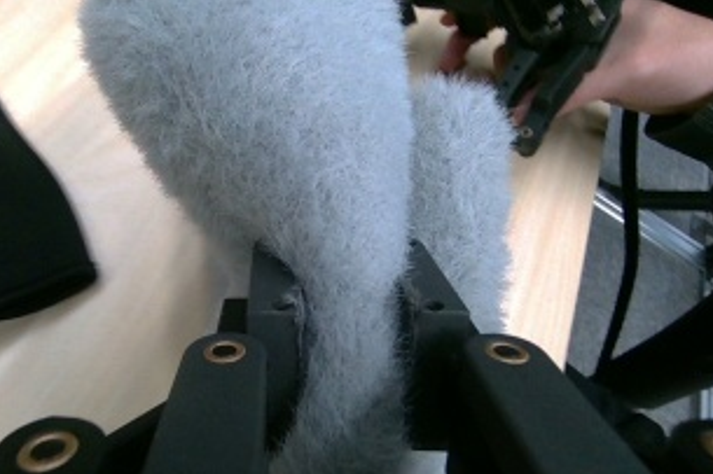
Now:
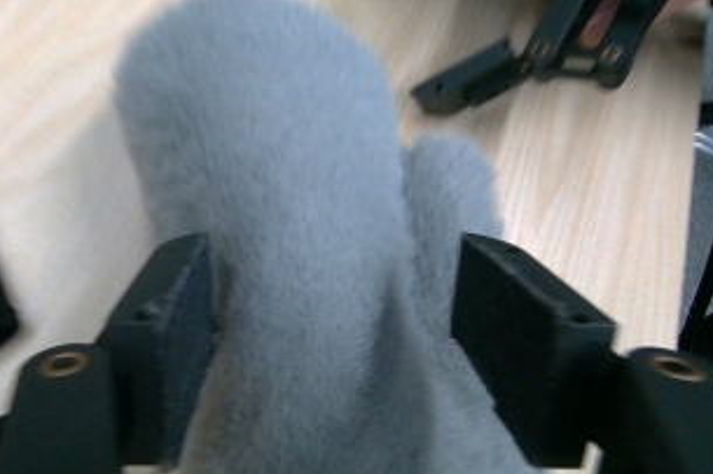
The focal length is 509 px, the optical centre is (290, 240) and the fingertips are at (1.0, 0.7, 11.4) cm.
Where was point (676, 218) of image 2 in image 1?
[575, 257]
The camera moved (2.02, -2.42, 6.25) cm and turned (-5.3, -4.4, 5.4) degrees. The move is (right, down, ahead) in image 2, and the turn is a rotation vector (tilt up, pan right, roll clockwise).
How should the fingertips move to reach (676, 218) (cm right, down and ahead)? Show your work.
In image 1: (575, 257)
Lens distortion: small
With the camera's turn undone = (575, 257) rotated by (5.3, 4.4, -5.4) degrees = (628, 179)
Shift in x = 628 - 676 = -48 px
Pixels from centre = 628 - 290 = 338 px
Depth = (focal length × move right - pixels from centre × move ahead) / shift = (509 × 2.02 - 338 × 6.25) / (-48) = (1028.18 - 2112.5) / (-48) = -1084.32 / (-48) = 22.6 cm
Right of the camera ≈ 17.4 cm
Down from the camera ≈ -1.0 cm
From the fingertips = (right, down, depth) - fingertips = (17.4, -1.0, 22.6) - (1.0, 0.7, 11.4) = (16.4, -1.7, 11.2) cm
Between the fingers? no
